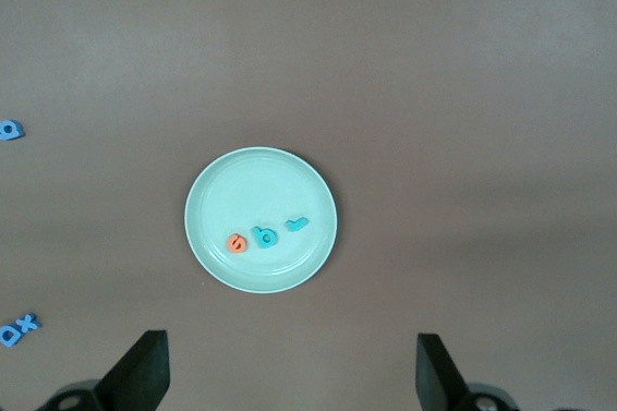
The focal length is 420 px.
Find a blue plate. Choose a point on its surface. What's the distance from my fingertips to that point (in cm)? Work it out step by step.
Where the fingertips would meet: pixel (296, 342), depth ≈ 16.4 cm
Blue plate: pixel (259, 217), depth ≈ 57.0 cm
Ahead = object depth − fingertip depth = 57.0 − 16.4 = 40.6 cm
Right of the fingertips ≈ -7.6 cm
Down from the fingertips ≈ -2.2 cm
Distance = √(ahead² + right² + down²) = √(40.6² + (-7.6)² + (-2.2)²) = 41.4 cm
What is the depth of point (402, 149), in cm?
55.3
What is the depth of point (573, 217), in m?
0.569
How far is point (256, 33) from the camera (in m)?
0.524
